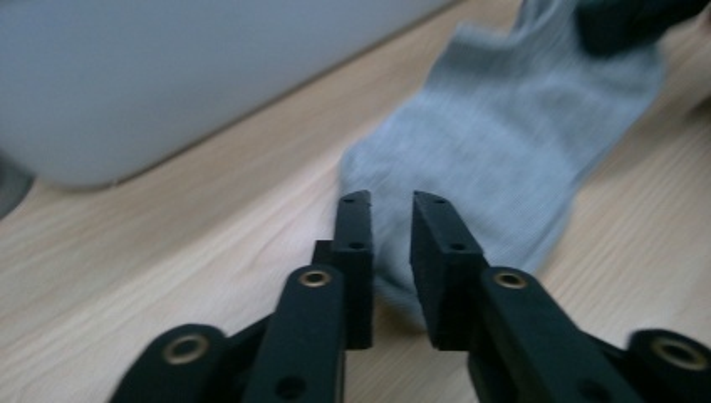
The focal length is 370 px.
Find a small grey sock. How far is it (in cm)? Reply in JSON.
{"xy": [524, 108], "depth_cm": 17.0}
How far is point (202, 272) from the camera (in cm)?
13.0
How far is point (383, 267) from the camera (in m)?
0.11
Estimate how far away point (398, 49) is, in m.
0.21
